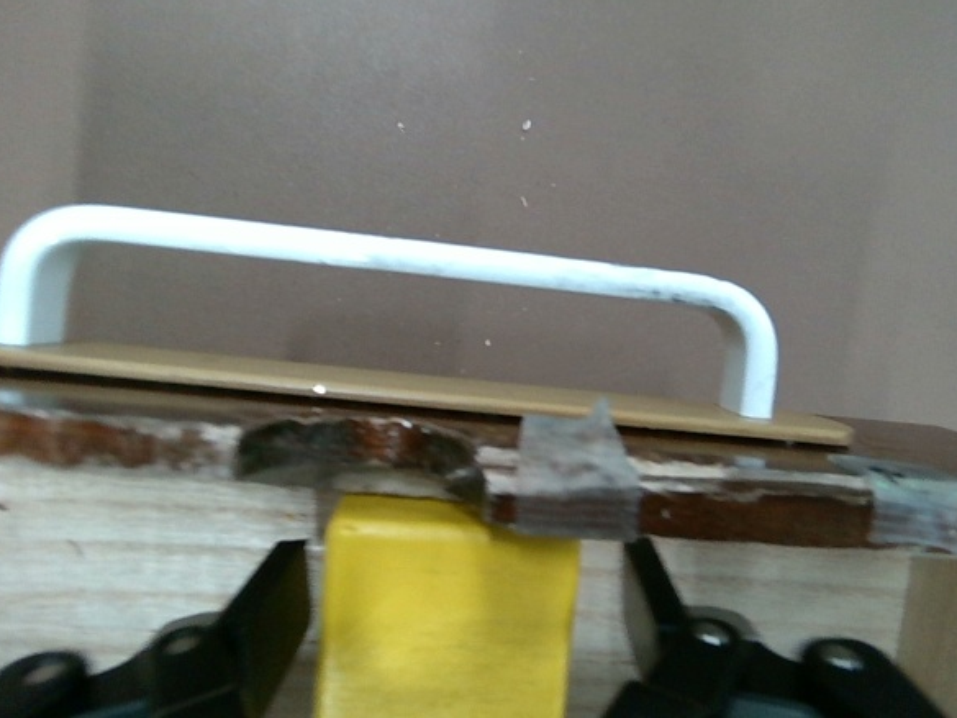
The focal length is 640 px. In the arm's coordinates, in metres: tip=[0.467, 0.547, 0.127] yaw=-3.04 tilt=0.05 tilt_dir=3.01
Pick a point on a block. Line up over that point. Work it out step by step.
Block: pixel (446, 604)
Going straight down, the gripper lands at: (465, 558)
Error right in the picture ≈ -0.004 m
Error up in the picture ≈ 0.011 m, ignoring height (the point only appears below the landing spot because of the viewpoint)
Picture right, in the arm's axes = (cos(yaw), sin(yaw)) = (cos(-3.04), sin(-3.04)) = (-0.995, -0.101)
Picture up, in the arm's axes = (-sin(yaw), cos(yaw)) = (0.101, -0.995)
Move = error right × picture right + error up × picture up = -0.004 × (-0.995, -0.101) + 0.011 × (0.101, -0.995) = (0.005, -0.011) m
Target = tip + move = (0.467, 0.547) + (0.005, -0.011) = (0.472, 0.536) m
Length of the move = √(0.005² + (-0.011)²) = 0.012 m
Already lined up (within 0.02 m)? 0.012 < 0.02, so yes
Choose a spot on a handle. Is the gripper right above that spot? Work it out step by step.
Handle: pixel (389, 259)
Going straight down, the gripper lands at: (465, 558)
Error right in the picture ≈ -0.014 m
Error up in the picture ≈ 0.077 m
Picture right, in the arm's axes = (cos(yaw), sin(yaw)) = (cos(-3.04), sin(-3.04)) = (-0.995, -0.101)
Picture up, in the arm's axes = (-sin(yaw), cos(yaw)) = (0.101, -0.995)
Move = error right × picture right + error up × picture up = -0.014 × (-0.995, -0.101) + 0.077 × (0.101, -0.995) = (0.022, -0.075) m
Target = tip + move = (0.467, 0.547) + (0.022, -0.075) = (0.489, 0.472) m
Length of the move = √(0.022² + (-0.075)²) = 0.078 m
Lined up (within 0.02 m)? 0.078 ≥ 0.02, so no
